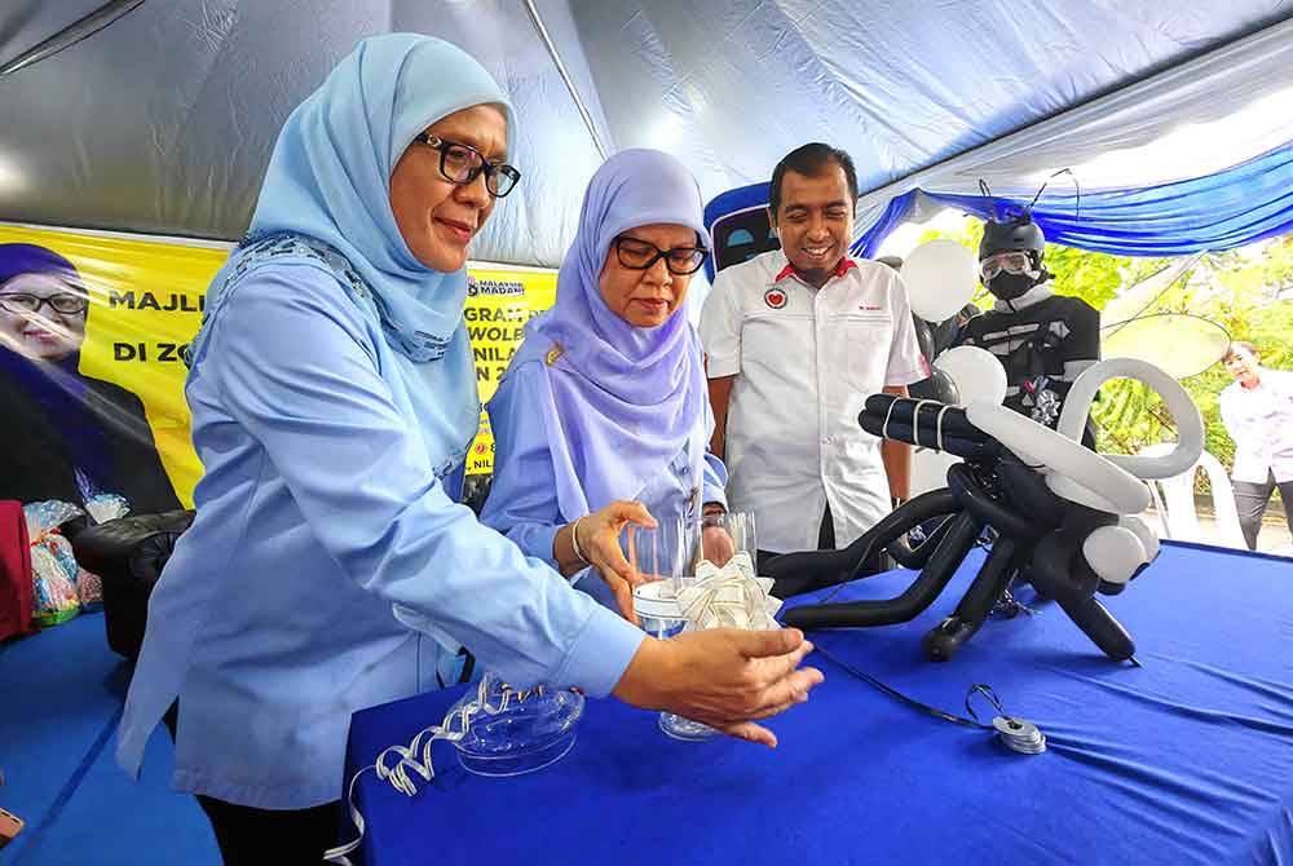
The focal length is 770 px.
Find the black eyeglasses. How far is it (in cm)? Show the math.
Position in the image: (472, 166)
Edge pixels: (414, 138), (515, 186)
Apparent size = sqrt((515 - 414)^2 + (186 - 138)^2) = 112 px
Real size ≈ 13.6 cm
Distance from the camera = focal length * real size / apparent size = 770 * 13.6 / 112 = 93.5 cm
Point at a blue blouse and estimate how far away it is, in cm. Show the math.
Position in the image: (331, 557)
Edge pixels: (308, 266), (339, 794)
Apparent size = sqrt((339 - 308)^2 + (794 - 266)^2) = 529 px
Real size ≈ 56.8 cm
Distance from the camera = focal length * real size / apparent size = 770 * 56.8 / 529 = 82.7 cm
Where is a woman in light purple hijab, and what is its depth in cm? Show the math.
Position in the image: (609, 383)
Edge pixels: (574, 580), (656, 150)
Apparent size = sqrt((656 - 574)^2 + (580 - 150)^2) = 438 px
Real size ≈ 69.8 cm
Distance from the camera = focal length * real size / apparent size = 770 * 69.8 / 438 = 122.7 cm
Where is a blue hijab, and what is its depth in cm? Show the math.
Position in the image: (365, 224)
Edge pixels: (361, 42), (438, 476)
Apparent size = sqrt((438 - 361)^2 + (476 - 42)^2) = 441 px
Real size ≈ 53.2 cm
Distance from the camera = focal length * real size / apparent size = 770 * 53.2 / 441 = 92.9 cm
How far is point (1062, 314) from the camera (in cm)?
238.6
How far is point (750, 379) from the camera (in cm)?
173.9
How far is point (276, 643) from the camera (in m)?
0.847
